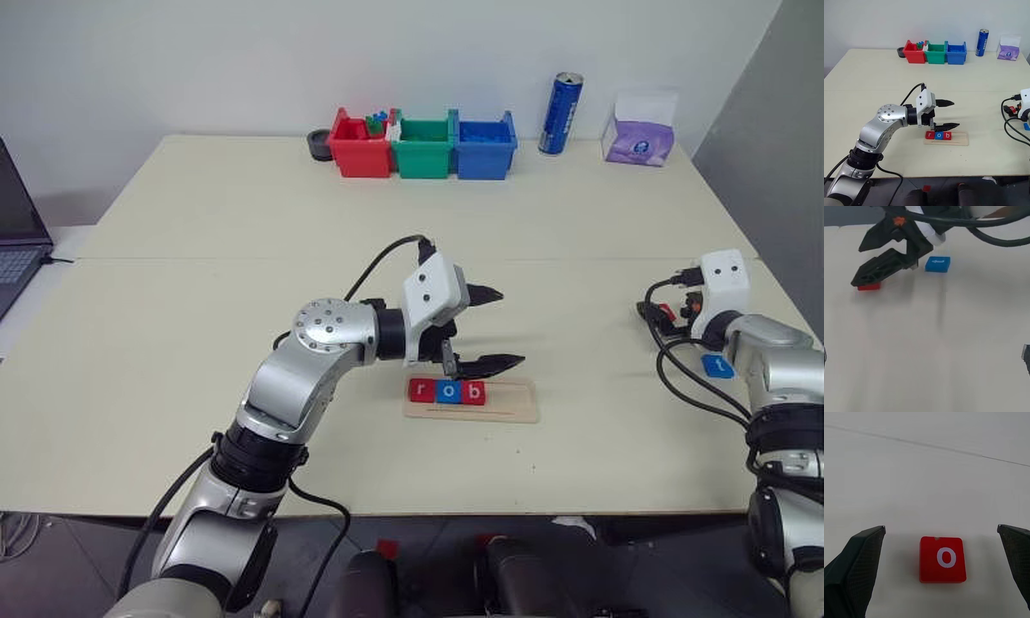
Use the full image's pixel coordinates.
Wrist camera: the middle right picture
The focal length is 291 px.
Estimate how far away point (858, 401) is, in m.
0.264
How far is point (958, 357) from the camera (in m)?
0.290
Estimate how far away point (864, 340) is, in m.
0.327
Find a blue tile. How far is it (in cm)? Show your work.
Pixel: (938, 264)
Edge pixels: (926, 264), (949, 265)
Span in the image = √((949 − 926)² + (265 − 264)²) = 23 px
Physical span ≈ 3.3 cm
Distance = focal length × physical span ÷ span in the image = 291 × 3.3 ÷ 23 = 41.8 cm
